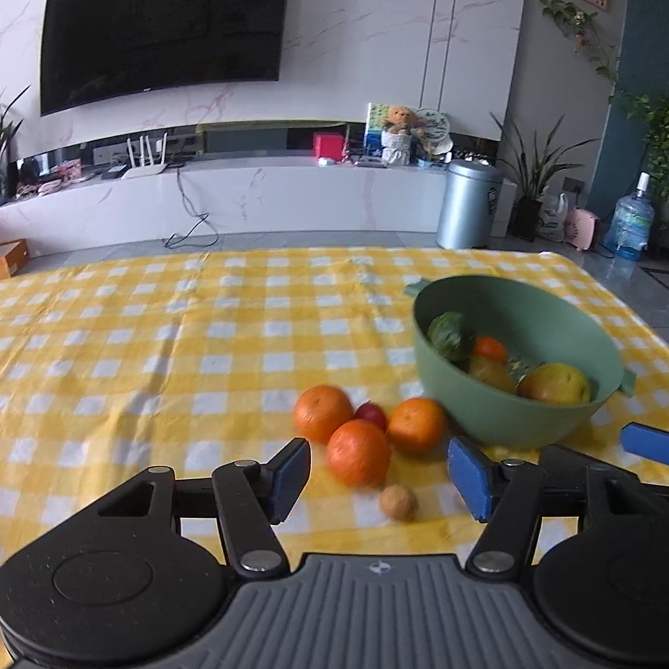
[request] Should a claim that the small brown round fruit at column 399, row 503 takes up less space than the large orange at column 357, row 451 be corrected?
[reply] no
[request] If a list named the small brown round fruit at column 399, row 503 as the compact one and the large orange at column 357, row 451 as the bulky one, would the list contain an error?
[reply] no
